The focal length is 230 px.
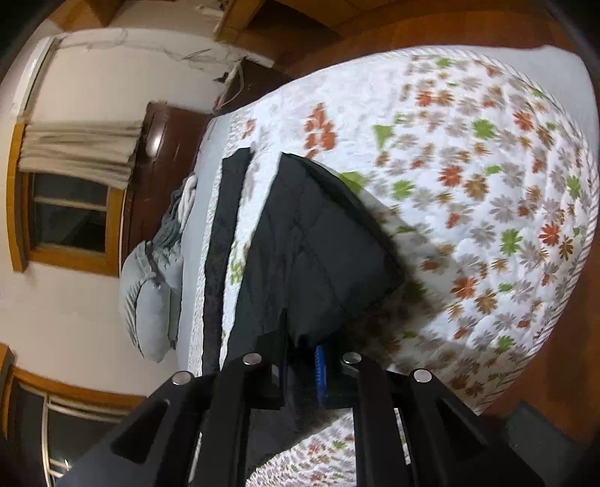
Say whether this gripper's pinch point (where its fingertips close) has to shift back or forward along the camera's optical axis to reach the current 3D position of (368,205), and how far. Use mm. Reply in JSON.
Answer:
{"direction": "forward", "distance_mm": 42}

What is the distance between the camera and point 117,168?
1.326 metres

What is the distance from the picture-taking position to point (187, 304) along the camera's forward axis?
42.95 inches

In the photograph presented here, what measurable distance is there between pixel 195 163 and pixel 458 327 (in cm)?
195.8

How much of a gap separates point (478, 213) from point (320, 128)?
0.659 ft

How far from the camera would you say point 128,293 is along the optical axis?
3.874ft

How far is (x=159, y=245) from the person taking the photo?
1.474 metres

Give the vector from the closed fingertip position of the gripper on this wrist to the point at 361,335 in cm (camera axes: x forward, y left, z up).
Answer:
(3.4, -4.6, -2.5)

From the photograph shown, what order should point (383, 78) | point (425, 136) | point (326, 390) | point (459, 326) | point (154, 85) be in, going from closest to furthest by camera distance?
point (326, 390) → point (459, 326) → point (425, 136) → point (383, 78) → point (154, 85)

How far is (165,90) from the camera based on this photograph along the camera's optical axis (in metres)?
1.289

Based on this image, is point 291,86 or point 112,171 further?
point 112,171

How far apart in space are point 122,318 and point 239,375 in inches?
71.47

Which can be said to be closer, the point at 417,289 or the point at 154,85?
the point at 417,289

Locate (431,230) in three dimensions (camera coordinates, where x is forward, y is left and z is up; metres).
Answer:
(0.126, -0.082, 0.015)

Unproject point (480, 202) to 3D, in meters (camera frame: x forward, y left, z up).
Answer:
(0.098, -0.102, 0.029)

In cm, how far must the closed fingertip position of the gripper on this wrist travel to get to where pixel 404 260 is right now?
7.5

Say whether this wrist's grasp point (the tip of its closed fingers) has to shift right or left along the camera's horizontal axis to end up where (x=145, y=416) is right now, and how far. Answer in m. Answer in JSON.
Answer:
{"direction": "left", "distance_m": 0.050}

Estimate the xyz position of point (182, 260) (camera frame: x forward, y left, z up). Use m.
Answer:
(1.335, 0.753, -0.042)

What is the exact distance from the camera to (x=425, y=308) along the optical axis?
0.404ft

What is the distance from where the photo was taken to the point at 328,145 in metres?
0.221

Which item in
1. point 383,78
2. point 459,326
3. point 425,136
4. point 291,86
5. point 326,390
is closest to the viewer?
point 326,390

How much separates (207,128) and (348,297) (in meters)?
1.840

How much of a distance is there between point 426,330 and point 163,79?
2242 millimetres

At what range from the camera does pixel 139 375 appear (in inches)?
62.39

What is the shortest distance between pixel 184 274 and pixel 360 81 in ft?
4.454

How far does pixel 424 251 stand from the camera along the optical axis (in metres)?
0.129

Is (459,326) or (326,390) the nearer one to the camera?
(326,390)
